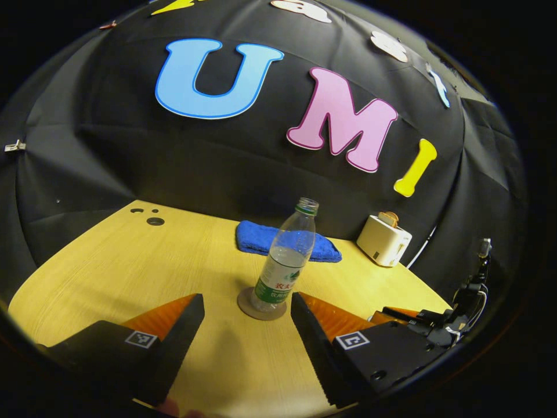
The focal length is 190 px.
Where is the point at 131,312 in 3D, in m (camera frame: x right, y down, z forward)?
(-0.231, 0.194, 0.184)

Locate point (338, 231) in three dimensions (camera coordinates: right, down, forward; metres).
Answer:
(0.258, 0.105, 0.757)

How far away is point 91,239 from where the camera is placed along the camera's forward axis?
0.28m

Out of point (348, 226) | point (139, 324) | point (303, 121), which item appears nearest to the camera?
point (139, 324)

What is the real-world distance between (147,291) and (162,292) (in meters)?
0.03

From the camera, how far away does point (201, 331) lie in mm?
211

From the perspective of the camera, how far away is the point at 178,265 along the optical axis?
0.34 metres

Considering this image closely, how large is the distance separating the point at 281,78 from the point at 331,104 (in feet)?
0.58

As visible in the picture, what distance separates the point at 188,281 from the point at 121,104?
617 millimetres

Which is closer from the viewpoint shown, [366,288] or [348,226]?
[366,288]

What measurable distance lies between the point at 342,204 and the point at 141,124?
75.9cm

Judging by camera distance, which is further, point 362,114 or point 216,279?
point 362,114

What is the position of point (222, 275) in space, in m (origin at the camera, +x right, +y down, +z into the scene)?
(-0.117, 0.163, 0.363)

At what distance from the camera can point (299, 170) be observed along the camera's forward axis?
57.8 cm

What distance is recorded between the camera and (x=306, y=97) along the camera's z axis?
0.46 meters

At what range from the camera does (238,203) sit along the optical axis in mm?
598

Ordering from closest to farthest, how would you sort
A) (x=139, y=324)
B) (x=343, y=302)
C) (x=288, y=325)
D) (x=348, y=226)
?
(x=139, y=324), (x=288, y=325), (x=343, y=302), (x=348, y=226)

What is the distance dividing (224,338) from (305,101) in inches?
26.01

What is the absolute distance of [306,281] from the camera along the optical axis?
0.44 meters

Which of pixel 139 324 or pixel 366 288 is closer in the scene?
pixel 139 324

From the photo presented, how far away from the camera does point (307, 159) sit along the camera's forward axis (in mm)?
561

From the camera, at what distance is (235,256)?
447 millimetres

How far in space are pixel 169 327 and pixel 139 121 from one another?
597 millimetres
